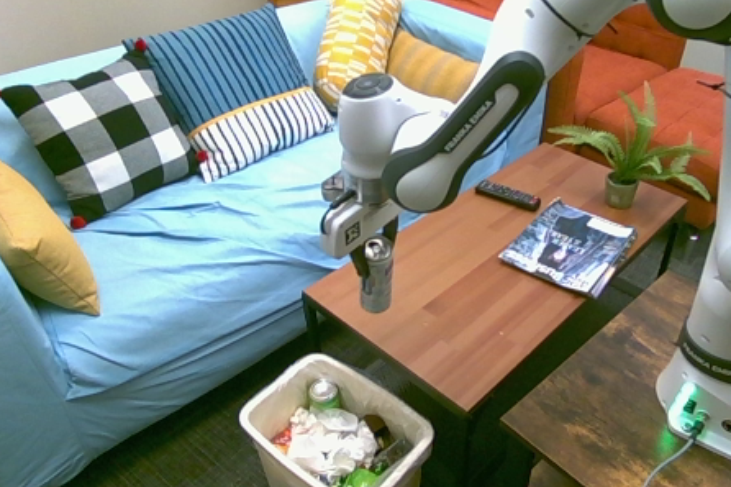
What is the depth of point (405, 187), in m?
0.814
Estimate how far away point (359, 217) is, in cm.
96.6
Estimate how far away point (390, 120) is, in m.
0.872
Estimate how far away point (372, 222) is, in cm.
99.6
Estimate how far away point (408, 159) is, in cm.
80.3
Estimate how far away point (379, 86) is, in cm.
85.7
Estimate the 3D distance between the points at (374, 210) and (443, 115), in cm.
20.1
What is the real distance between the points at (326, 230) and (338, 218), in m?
0.024
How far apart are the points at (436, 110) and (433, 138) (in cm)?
9.9
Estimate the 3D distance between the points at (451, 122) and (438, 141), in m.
0.030
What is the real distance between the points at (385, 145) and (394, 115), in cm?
4.4
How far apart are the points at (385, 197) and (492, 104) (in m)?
0.262
